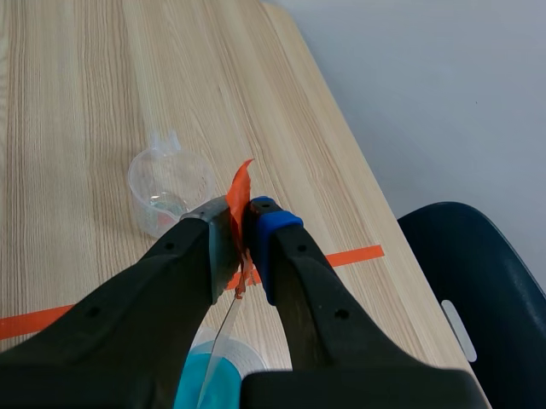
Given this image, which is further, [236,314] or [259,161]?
[259,161]

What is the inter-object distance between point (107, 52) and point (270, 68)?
293 mm

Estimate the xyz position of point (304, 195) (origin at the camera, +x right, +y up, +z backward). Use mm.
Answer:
(41, 11, -534)

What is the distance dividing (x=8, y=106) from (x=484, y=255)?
2.418 ft

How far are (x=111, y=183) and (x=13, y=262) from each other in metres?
0.137

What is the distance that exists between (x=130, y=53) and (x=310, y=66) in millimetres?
363

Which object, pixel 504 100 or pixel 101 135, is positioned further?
pixel 504 100

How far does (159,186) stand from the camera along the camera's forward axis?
0.453 metres

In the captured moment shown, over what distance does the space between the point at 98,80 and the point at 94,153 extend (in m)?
0.140

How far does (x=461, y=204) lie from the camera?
0.584 meters

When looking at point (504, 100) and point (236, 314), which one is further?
point (504, 100)

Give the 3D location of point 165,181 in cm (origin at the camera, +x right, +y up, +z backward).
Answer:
(-15.5, 2.9, -46.0)

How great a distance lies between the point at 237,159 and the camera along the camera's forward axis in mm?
524

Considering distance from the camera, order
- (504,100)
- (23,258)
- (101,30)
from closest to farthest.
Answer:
(23,258) → (101,30) → (504,100)

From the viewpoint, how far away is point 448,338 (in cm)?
49.4

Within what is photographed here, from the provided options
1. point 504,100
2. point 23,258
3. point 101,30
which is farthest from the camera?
point 504,100

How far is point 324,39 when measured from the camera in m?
0.841

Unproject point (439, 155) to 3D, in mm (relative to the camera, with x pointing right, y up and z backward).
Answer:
(486, 141, -998)

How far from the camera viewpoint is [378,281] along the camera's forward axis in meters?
0.503

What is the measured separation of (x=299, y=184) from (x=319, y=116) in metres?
0.178

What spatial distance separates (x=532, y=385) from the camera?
0.473m

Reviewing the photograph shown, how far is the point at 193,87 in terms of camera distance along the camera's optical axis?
56.9 centimetres

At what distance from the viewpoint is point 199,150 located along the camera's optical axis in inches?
19.98
